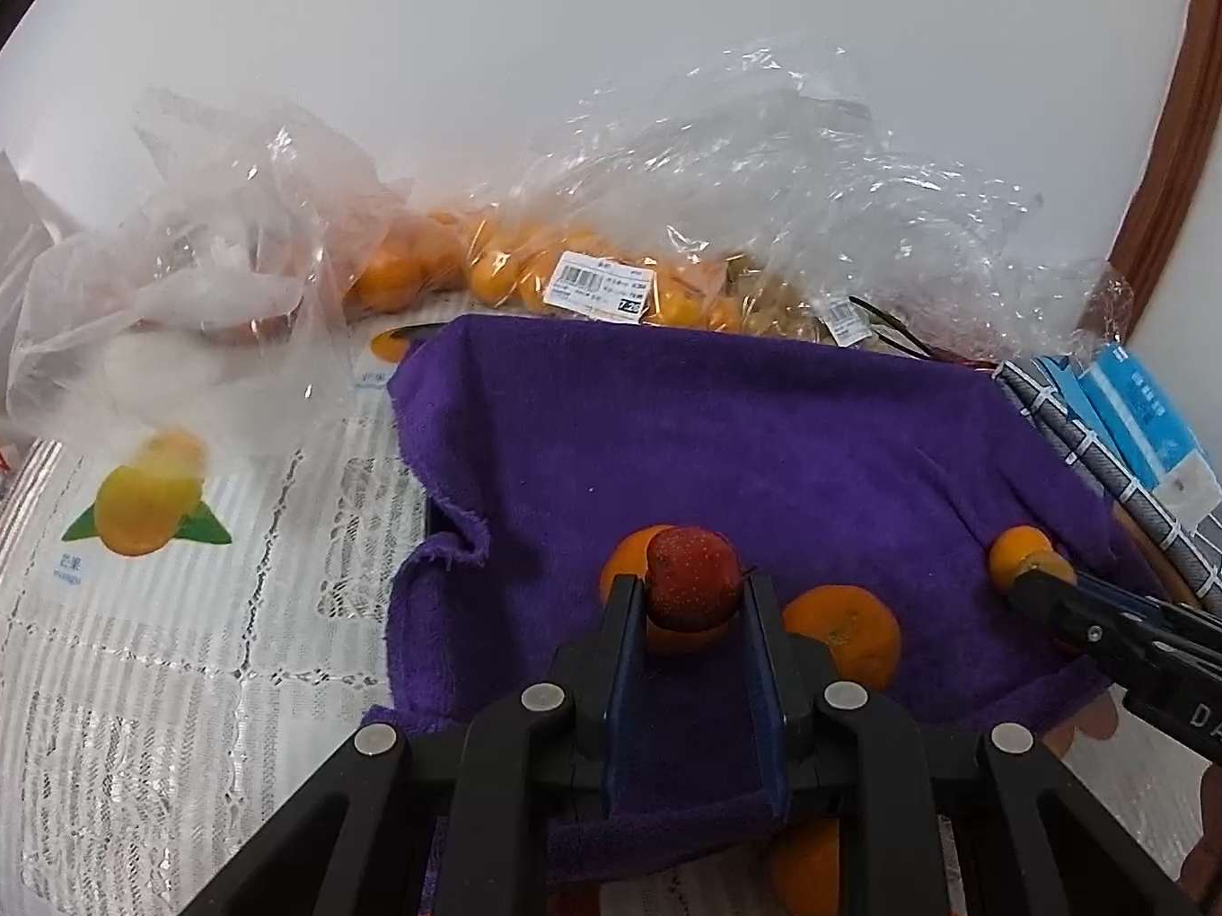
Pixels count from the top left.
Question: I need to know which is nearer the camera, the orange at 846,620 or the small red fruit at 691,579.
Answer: the small red fruit

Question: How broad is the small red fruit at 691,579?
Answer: roughly 20 millimeters

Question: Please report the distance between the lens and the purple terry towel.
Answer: roughly 224 millimeters

